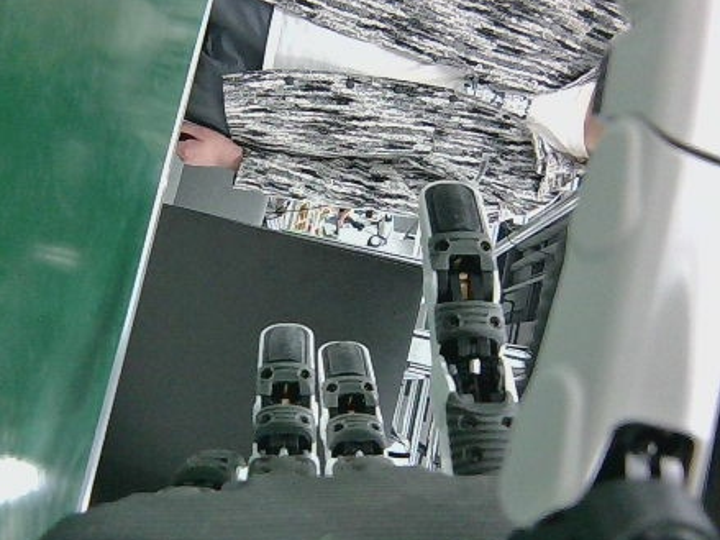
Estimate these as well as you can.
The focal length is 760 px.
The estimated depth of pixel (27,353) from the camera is 16.0 centimeters.
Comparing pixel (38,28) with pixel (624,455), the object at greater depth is pixel (38,28).
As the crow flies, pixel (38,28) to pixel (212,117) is 116.3 centimeters.
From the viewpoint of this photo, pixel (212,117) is 125.7 centimeters away.
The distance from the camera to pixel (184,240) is 54.6 centimeters.
